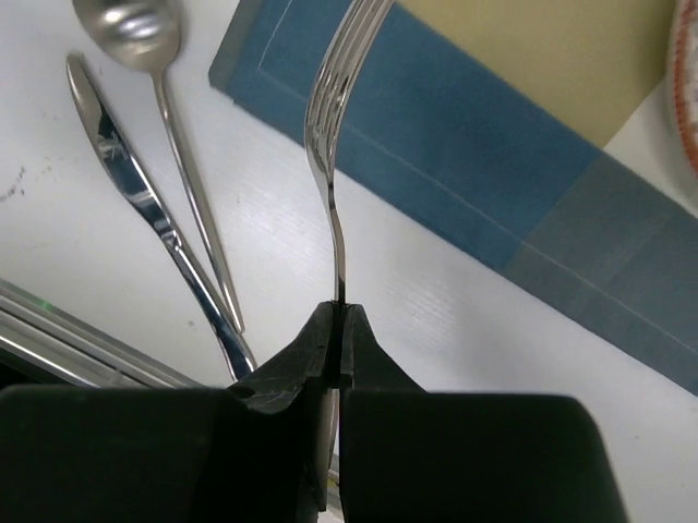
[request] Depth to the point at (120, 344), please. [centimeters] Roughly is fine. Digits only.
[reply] 30
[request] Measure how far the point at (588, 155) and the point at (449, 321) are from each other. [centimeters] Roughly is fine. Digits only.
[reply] 12
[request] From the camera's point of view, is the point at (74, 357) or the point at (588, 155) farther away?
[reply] point at (74, 357)
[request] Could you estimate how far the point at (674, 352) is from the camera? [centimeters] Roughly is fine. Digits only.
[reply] 25
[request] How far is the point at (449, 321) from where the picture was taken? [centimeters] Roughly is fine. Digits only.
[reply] 26
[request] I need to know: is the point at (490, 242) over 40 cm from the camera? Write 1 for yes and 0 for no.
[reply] 0
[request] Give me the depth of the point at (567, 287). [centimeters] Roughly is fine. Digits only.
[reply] 24
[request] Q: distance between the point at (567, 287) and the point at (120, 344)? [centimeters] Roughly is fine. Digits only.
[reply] 30
